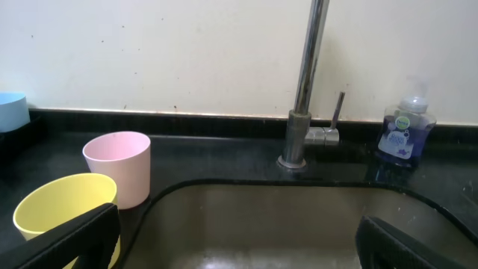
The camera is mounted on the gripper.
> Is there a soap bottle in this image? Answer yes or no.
yes
